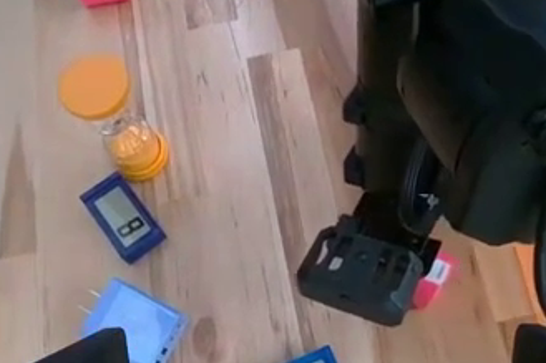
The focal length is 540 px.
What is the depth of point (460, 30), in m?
0.17
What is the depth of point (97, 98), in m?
0.32
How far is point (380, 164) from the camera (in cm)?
26.7
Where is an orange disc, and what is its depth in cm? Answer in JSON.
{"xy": [95, 80], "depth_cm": 32.8}
